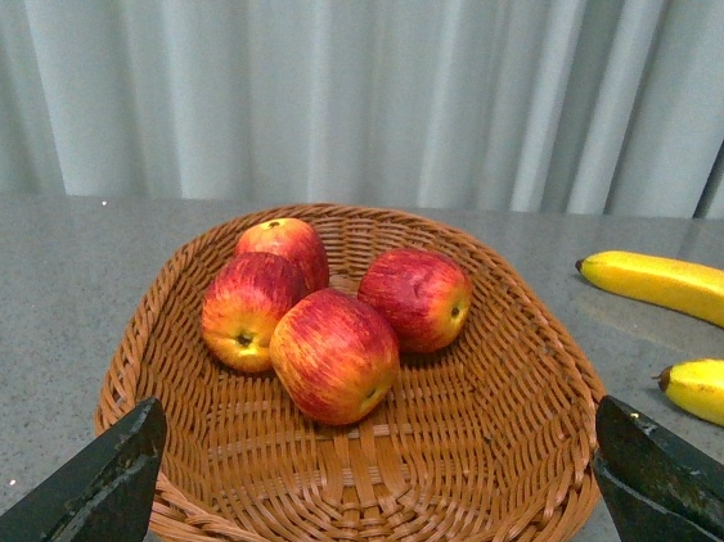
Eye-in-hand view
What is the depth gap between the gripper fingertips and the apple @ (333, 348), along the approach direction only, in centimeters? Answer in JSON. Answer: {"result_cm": 13.4}
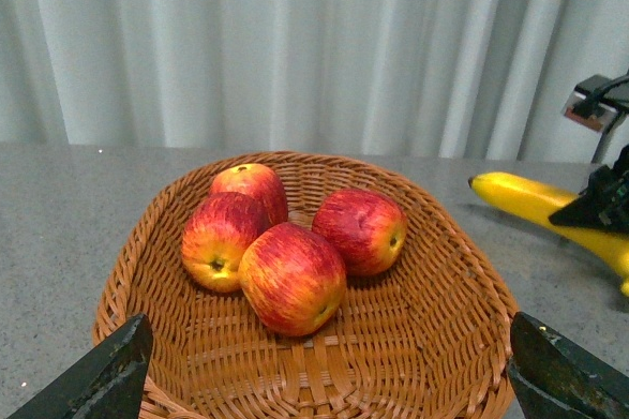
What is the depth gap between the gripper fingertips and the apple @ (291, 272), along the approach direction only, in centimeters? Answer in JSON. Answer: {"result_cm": 13.4}
